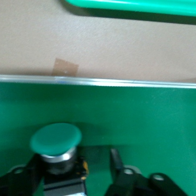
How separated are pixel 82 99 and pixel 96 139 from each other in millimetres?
41

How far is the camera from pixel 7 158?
137mm

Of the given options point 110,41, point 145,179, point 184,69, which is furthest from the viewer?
point 184,69

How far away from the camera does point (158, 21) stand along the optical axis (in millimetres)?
197

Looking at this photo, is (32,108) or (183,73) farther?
(183,73)

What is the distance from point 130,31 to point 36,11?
11.1 centimetres

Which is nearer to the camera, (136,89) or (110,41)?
(136,89)

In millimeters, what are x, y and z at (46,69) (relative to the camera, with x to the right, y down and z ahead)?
(-63, -34, 190)

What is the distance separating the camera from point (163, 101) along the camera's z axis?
0.486ft

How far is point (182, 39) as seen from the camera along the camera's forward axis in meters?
0.209

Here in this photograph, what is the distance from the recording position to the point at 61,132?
0.127 meters

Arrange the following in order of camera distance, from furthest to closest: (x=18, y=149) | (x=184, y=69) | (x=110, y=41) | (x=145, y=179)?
1. (x=184, y=69)
2. (x=110, y=41)
3. (x=18, y=149)
4. (x=145, y=179)

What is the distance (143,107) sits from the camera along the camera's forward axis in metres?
0.146

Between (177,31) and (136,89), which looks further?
(177,31)

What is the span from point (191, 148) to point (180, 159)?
0.051 feet

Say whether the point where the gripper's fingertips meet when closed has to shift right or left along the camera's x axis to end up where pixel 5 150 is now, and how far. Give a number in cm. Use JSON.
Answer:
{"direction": "left", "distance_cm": 6.3}

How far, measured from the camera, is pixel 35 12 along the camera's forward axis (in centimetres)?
17.1

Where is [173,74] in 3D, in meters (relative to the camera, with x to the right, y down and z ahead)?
(0.103, -0.032, 0.221)

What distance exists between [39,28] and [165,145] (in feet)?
0.611

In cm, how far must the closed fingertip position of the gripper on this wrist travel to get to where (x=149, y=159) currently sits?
7.2

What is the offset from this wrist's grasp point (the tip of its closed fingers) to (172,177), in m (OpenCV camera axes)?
(0.100, 0.026, 0.013)

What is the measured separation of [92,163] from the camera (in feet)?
0.504

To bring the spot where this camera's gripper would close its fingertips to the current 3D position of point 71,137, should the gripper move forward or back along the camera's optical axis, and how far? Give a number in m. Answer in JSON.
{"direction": "back", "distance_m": 0.041}

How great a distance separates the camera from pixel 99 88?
134mm

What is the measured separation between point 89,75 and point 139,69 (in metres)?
0.066

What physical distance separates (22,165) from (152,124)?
0.119m

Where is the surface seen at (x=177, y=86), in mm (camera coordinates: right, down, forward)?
(72, -10, 147)
